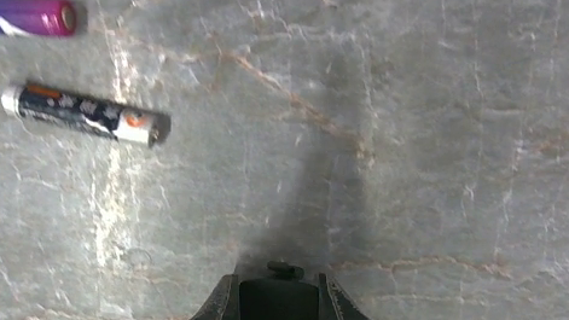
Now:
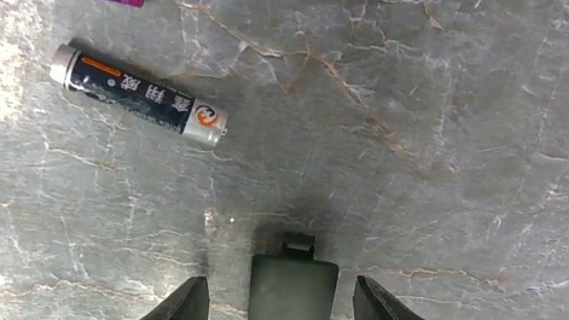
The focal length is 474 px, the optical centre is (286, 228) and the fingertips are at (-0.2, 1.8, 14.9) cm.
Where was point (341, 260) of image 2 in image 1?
[310, 259]
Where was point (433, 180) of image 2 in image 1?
[379, 156]
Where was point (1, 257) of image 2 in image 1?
out of view
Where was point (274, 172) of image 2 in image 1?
[217, 171]
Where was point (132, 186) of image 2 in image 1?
[93, 204]
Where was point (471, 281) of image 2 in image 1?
[466, 270]
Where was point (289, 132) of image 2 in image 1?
[221, 129]
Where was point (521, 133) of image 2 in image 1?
[457, 91]
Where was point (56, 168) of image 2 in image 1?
[29, 196]
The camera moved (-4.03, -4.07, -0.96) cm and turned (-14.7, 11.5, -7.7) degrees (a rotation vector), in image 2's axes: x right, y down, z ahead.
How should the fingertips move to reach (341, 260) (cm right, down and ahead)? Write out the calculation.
Same point in image 1: (310, 259)
Lens distortion: small
Without the rotation = (310, 259) rotated by (14.7, -11.5, 7.7) degrees = (218, 132)
Disparity in y = 132 - 260 = -128 px
Pixels from centre = 132 - 228 = -96 px
Depth = (focal length × move down - pixels from centre × move ahead) / disparity = (474 × (-4.07) - (-96) × (-0.96)) / (-128) = (-1929.18 - 92.16) / (-128) = -2021.34 / (-128) = 15.8 cm
Right of the camera = (x - centre x) × depth / focal length = (341 - 286) × 15.8 / 474 = 1.8 cm
Down from the camera = (y - centre y) × depth / focal length = (260 - 228) × 15.8 / 474 = 1.1 cm
Offset = (right, down, depth) - fingertips = (1.8, 1.1, 15.8) - (-0.2, 1.8, 14.9) = (2.0, -0.7, 0.9) cm
Is that point where the fingertips would close? maybe
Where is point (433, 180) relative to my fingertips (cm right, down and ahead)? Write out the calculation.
Same point in image 1: (379, 156)
Lens distortion: small
Without the rotation = (379, 156) rotated by (14.7, -11.5, 7.7) degrees = (303, 34)
Disparity in y = 34 - 180 = -146 px
Pixels from centre = 34 - 228 = -194 px
Depth = (focal length × move down - pixels from centre × move ahead) / disparity = (474 × (-4.07) - (-194) × (-0.96)) / (-146) = (-1929.18 - 186.24) / (-146) = -2115.42 / (-146) = 14.5 cm
Right of the camera = (x - centre x) × depth / focal length = (433 - 286) × 14.5 / 474 = 4.5 cm
Down from the camera = (y - centre y) × depth / focal length = (180 - 228) × 14.5 / 474 = -1.5 cm
Offset = (right, down, depth) - fingertips = (4.5, -1.5, 14.5) - (-0.2, 1.8, 14.9) = (4.7, -3.3, -0.4) cm
Is that point where the fingertips would close? no
